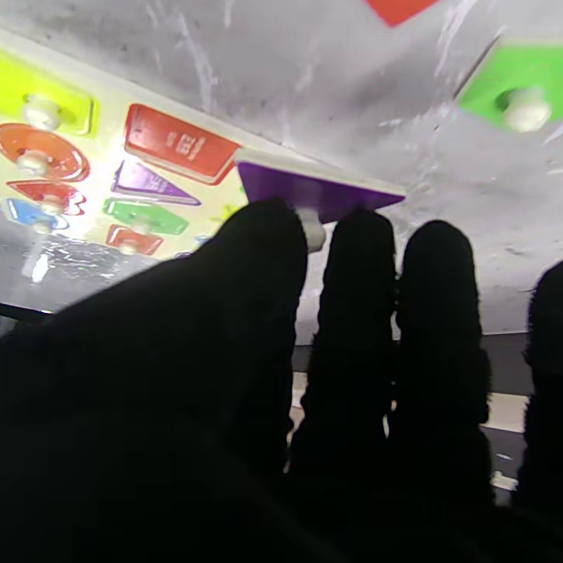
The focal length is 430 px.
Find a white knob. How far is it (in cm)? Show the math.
Location: (528, 110)
Endpoints: (527, 88), (527, 131)
Apparent size = 131 - 88 = 43 px
True size ≈ 1.4 cm
Distance = focal length · true size / apparent size = 430 · 1.4 / 43 = 14.0 cm
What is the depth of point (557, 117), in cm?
14.9
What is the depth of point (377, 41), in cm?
13.0
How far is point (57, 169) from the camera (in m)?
0.23
